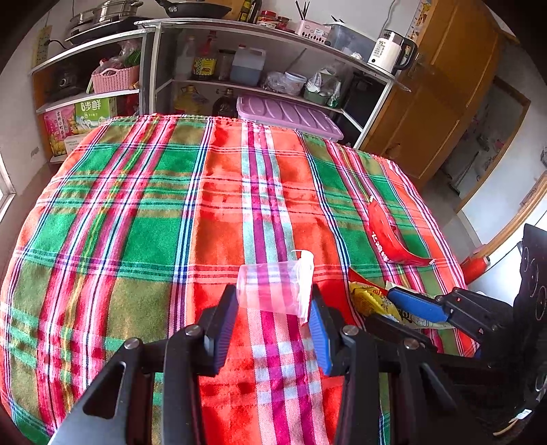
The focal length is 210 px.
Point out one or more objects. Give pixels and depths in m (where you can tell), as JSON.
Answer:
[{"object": "wooden cabinet", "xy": [444, 102]}, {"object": "purple lidded bin", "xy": [290, 116], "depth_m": 0.892}, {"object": "kettle", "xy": [389, 51]}, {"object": "plaid tablecloth", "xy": [136, 239], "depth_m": 0.138}, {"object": "clear plastic cup", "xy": [273, 287]}]

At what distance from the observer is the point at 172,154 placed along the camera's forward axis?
207 mm

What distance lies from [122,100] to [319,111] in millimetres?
1073

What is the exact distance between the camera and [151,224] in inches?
5.91

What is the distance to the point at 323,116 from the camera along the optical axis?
3.451 ft

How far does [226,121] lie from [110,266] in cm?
24.6

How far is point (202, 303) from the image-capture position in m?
0.12

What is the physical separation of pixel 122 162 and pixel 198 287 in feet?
0.56

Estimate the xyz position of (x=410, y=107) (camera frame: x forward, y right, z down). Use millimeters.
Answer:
(831, 789, -724)

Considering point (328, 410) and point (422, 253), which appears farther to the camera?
point (422, 253)

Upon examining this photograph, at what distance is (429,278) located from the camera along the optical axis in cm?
20.3

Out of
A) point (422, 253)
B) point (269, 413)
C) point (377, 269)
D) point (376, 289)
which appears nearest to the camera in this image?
point (269, 413)

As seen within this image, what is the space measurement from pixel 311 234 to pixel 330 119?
111.4 cm

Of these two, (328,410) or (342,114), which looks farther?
(342,114)

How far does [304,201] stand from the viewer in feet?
0.70

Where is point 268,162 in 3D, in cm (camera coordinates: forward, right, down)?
(23.4, -0.3, -8.5)

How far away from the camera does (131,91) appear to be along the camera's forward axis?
1.781 ft

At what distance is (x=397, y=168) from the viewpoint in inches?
14.37
